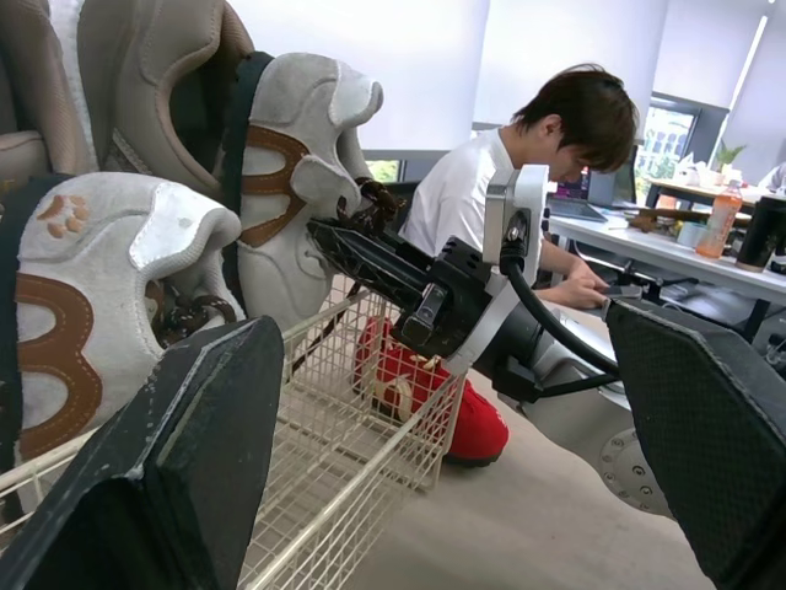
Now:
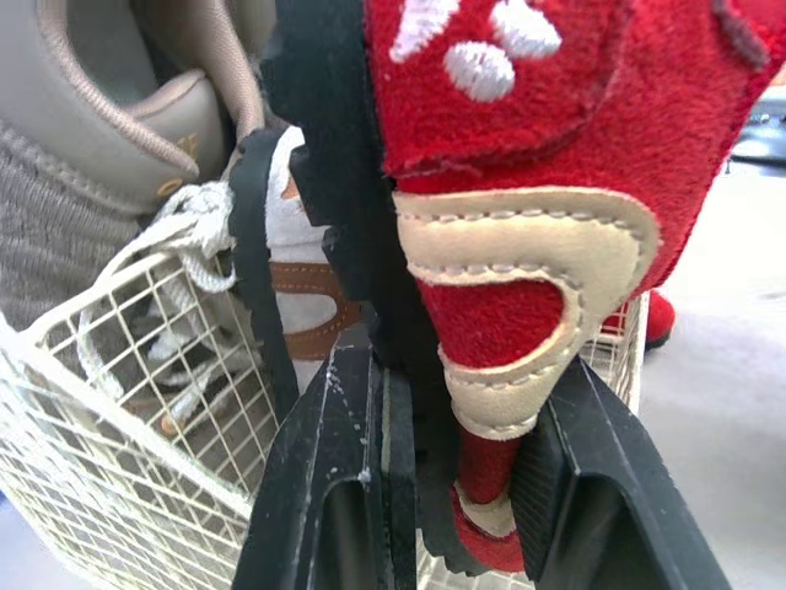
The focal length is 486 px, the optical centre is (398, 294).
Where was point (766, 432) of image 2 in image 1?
[538, 569]
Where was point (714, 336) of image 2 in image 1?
[541, 468]
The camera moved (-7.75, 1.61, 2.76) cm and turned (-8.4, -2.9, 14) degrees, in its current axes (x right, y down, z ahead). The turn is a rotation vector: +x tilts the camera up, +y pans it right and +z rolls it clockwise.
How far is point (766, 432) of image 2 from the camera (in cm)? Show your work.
Same point in image 1: (538, 569)
Lens distortion: small
Without the rotation = (538, 569) rotated by (8.4, 2.9, -14) degrees = (607, 444)
Disparity in x = 607 − 766 = -159 px
Pixels from centre = 607 − 398 = 209 px
Depth = (focal length × move right − pixels from centre × move ahead) / disparity = (486 × (-7.75) − 209 × 2.76) / (-159) = (-3766.5 − 576.84) / (-159) = -4343.34 / (-159) = 27.3 cm
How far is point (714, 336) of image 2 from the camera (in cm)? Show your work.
Same point in image 1: (541, 468)
Lens distortion: small
Without the rotation = (541, 468) rotated by (8.4, 2.9, -14) degrees = (591, 353)
Disparity in x = 591 − 714 = -123 px
Pixels from centre = 591 − 398 = 193 px
Depth = (focal length × move right − pixels from centre × move ahead) / disparity = (486 × (-7.75) − 193 × 2.76) / (-123) = (-3766.5 − 532.68) / (-123) = -4299.18 / (-123) = 35.0 cm
